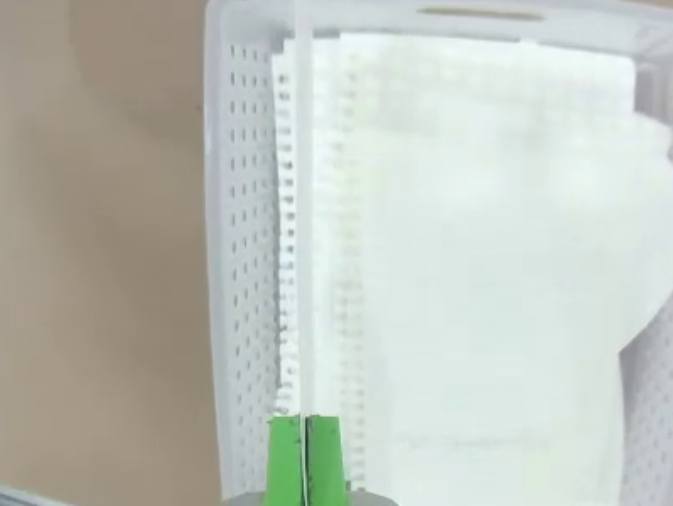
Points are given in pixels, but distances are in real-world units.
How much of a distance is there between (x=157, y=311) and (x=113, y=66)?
0.14m

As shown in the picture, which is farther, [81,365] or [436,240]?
[81,365]

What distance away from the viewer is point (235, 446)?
26.9 cm

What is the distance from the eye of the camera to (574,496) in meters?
0.30

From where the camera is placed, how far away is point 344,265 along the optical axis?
303 mm

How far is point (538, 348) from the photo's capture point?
0.29 m

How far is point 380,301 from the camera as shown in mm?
302

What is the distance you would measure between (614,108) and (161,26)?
233 mm

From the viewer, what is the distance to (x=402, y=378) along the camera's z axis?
0.31 meters

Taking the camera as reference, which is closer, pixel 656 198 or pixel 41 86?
pixel 656 198

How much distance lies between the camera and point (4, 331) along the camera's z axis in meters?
0.37

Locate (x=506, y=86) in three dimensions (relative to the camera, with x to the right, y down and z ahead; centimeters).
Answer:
(7.7, -7.8, 27.0)

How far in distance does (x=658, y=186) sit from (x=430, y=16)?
12.9cm

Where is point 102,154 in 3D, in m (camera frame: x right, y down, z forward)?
(-0.132, -0.058, 0.329)

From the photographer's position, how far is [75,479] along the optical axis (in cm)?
38.6

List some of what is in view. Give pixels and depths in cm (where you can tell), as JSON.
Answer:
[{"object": "basket", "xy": [228, 235], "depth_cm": 25.4}, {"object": "held sheet", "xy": [299, 150]}]

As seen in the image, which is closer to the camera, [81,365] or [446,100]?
[446,100]

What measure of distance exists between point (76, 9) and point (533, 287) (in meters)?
0.29
